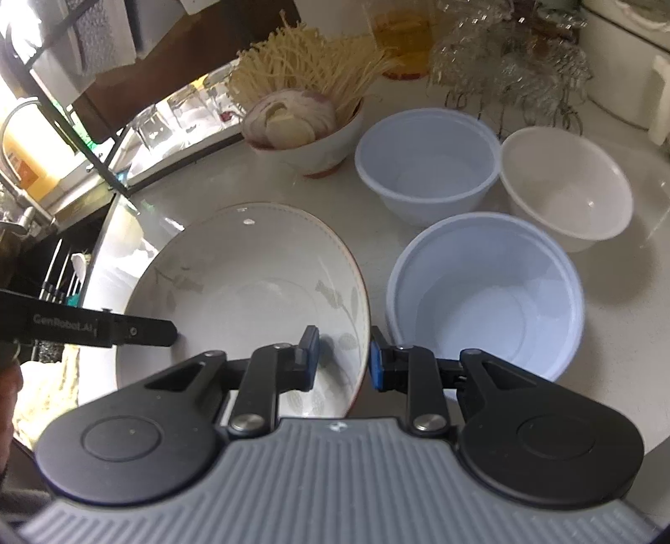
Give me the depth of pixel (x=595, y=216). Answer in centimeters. roughly 20.2 centimeters
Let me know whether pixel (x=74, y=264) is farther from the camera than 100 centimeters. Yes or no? no
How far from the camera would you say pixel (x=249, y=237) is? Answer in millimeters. roughly 190 millimeters
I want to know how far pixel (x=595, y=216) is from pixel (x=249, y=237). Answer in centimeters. roughly 28.2 centimeters
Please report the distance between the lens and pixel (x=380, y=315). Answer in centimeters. roughly 22.0 centimeters
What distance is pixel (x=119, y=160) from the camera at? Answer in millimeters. roughly 475 millimeters
